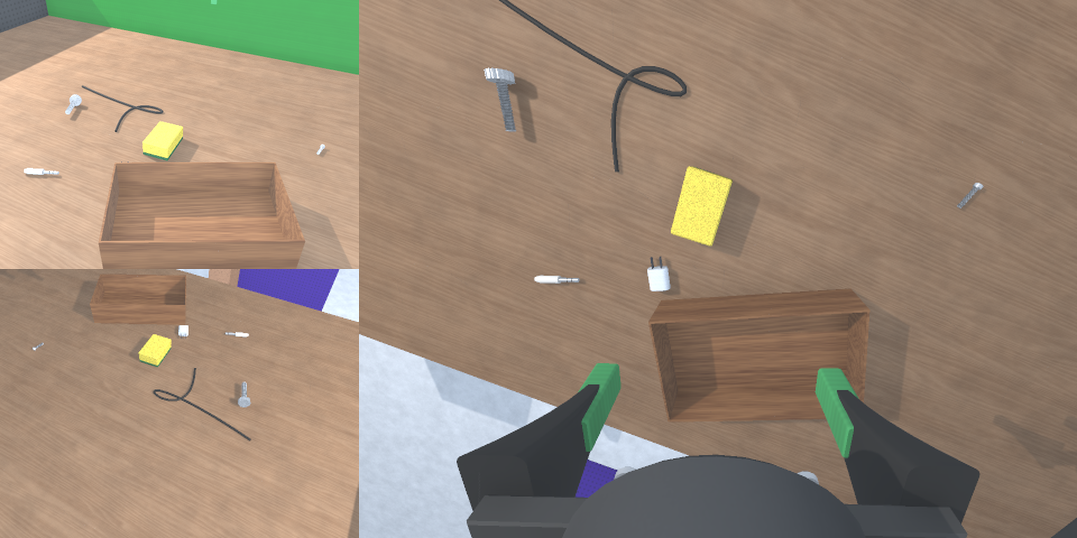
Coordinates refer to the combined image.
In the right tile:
Gripper-to-sponge alignment offset, please. In centimetres, please.

2.5 centimetres left, 3.8 centimetres up

Closer to the jaws, the charger at (659, 277) or is it the bolt at (970, 194)?

The charger

How far does the camera sit from the plug at (555, 279) (centimetres)?

44.4 centimetres

What is the lateral distance, with direction, from the gripper tips to the bin (centimetres)?

5.6 centimetres right

What left-right shift would put the TCP in line with the plug at (555, 279) (centimetres)?

24.6 centimetres left

